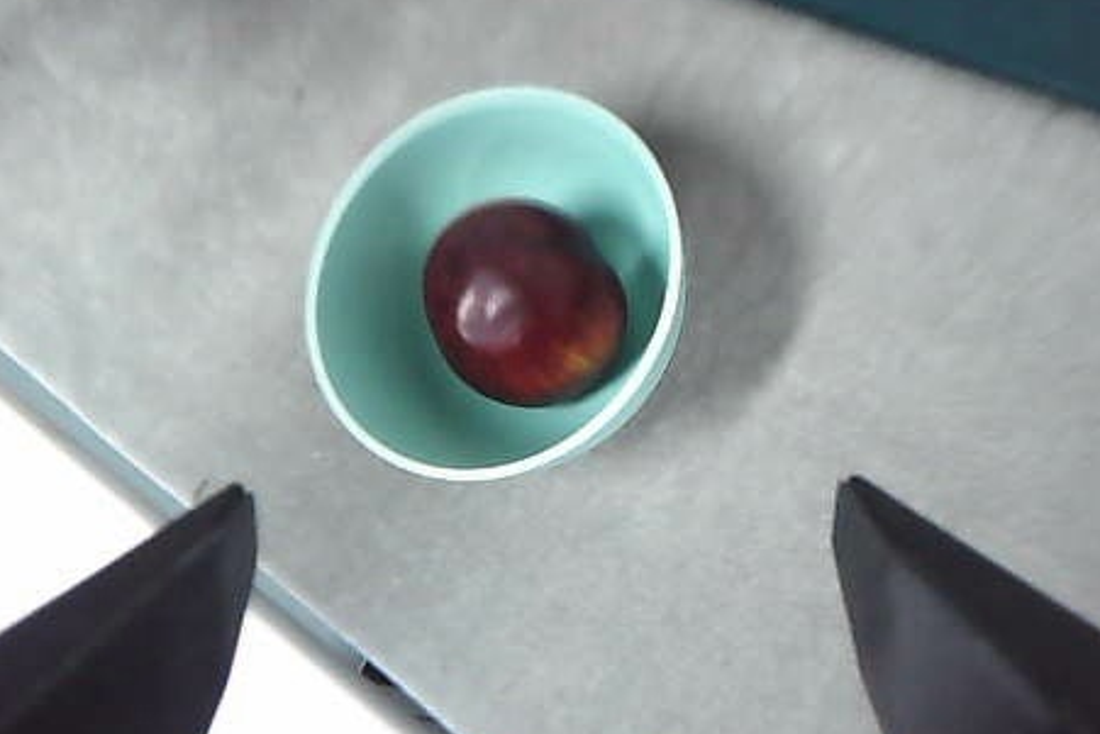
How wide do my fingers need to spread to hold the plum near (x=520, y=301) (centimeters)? 5.4cm
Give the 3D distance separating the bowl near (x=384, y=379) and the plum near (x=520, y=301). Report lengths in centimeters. 6.6cm
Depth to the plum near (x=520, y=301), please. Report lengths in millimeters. 311mm
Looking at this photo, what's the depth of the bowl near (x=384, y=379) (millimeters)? 351mm
